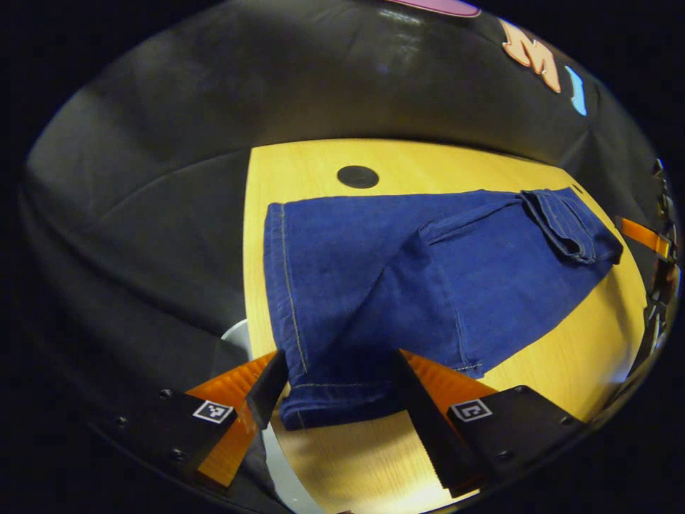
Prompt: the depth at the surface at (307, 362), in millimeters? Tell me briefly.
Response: The surface at (307, 362) is at a depth of 135 millimeters.

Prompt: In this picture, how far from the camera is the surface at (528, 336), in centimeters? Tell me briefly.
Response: Relative to the camera, the surface at (528, 336) sits at a depth of 15.3 centimeters.

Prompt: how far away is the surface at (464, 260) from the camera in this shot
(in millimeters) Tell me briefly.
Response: The camera sees the surface at (464, 260) at a depth of 191 millimeters.

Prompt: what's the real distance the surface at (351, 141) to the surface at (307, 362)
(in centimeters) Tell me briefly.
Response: The Euclidean distance from the surface at (351, 141) to the surface at (307, 362) measures 32.9 centimeters.

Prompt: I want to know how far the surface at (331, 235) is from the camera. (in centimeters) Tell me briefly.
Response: The distance between the lens and the surface at (331, 235) is 19.6 centimeters.

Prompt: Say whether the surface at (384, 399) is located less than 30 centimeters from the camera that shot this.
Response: Yes.

